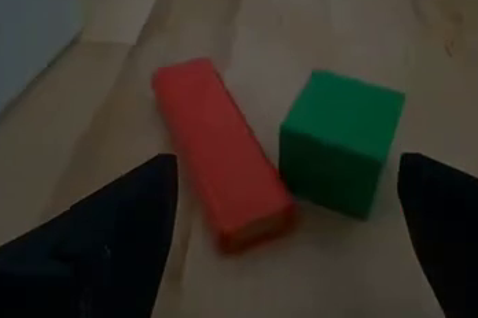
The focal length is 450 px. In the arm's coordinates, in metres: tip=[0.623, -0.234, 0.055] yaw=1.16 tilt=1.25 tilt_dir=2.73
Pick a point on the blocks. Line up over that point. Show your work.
Blocks: at (342, 143)
Where the gripper would land: (284, 254)
Error right in the picture: about 0.016 m
Error up in the picture: about 0.016 m
Picture right, in the arm's axes = (cos(yaw), sin(yaw)) = (cos(1.16), sin(1.16)) = (0.399, 0.917)
Picture up, in the arm's axes = (-sin(yaw), cos(yaw)) = (-0.917, 0.399)
Move = error right * picture right + error up * picture up = 0.016 * (0.399, 0.917) + 0.016 * (-0.917, 0.399) = (-0.008, 0.021) m
Target = tip + move = (0.623, -0.234) + (-0.008, 0.021) = (0.615, -0.213) m
Length of the move = sqrt((-0.008)^2 + 0.021^2) = 0.022 m
Lined up already (within 0.02 m)? 0.022 >= 0.02, so no
